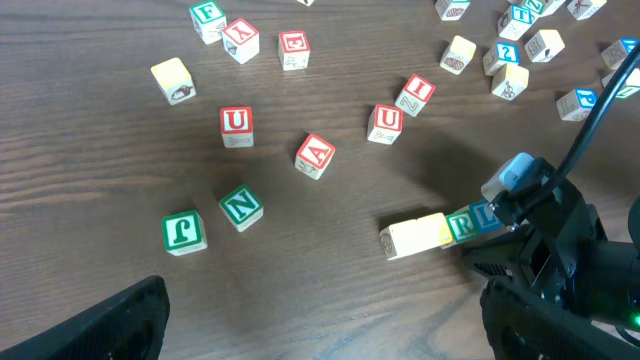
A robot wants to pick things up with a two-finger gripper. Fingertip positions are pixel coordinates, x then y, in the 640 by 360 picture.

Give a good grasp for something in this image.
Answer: [[212, 133], [263, 131]]

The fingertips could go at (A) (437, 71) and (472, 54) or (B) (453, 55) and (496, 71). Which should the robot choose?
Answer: A

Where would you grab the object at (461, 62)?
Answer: [[434, 51], [471, 67]]

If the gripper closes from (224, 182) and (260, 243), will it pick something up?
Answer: Yes

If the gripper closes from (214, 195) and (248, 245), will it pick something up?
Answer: Yes

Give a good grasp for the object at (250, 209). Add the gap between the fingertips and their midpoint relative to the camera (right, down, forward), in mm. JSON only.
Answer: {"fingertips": [[219, 230], [263, 195]], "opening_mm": 52, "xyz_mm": [-76, 30, 308]}

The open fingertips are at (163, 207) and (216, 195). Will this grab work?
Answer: No

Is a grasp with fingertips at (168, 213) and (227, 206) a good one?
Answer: No

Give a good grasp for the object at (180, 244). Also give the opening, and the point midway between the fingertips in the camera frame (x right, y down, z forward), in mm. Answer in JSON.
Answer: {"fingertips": [[157, 242], [217, 229]], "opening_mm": 53, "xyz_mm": [-121, 50, 292]}

